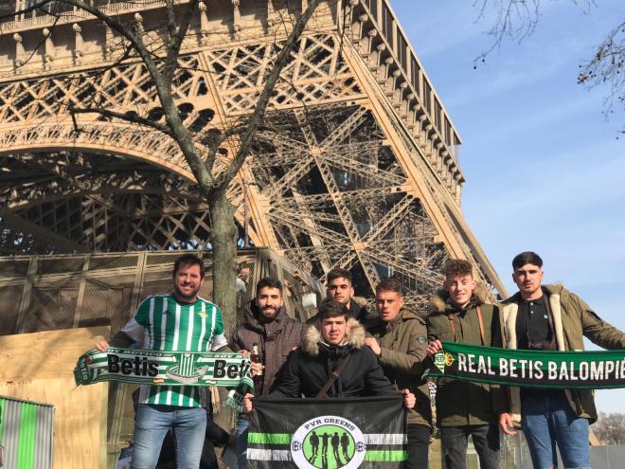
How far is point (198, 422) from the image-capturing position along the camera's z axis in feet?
21.3

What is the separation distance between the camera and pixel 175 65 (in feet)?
34.9

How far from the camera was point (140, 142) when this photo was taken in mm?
28516

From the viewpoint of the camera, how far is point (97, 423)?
28.7 feet

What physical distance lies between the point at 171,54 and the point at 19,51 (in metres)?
27.1

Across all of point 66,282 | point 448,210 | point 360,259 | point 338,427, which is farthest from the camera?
point 448,210

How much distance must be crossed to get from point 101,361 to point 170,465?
959 millimetres

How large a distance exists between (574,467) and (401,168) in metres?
21.6

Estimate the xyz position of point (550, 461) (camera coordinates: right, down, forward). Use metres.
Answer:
(1.58, 1.50, 6.36)

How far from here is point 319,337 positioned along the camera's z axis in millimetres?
6477

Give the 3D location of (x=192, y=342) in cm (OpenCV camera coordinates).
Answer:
(-83, 75, 669)

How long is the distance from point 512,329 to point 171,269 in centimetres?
899

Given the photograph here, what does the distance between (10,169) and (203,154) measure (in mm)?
13228

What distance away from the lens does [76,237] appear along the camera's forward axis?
135 ft

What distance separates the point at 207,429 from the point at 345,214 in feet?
67.8

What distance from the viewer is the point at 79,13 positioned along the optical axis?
112ft

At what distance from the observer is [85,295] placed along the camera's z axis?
15062 millimetres

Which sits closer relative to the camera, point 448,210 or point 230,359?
point 230,359

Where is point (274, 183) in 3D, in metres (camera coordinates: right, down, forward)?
(-1.12, -1.50, 28.12)

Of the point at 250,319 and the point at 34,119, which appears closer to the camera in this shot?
the point at 250,319

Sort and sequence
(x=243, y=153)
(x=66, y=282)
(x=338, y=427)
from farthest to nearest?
(x=66, y=282), (x=243, y=153), (x=338, y=427)

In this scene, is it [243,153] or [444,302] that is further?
[243,153]

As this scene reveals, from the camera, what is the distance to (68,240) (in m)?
39.2
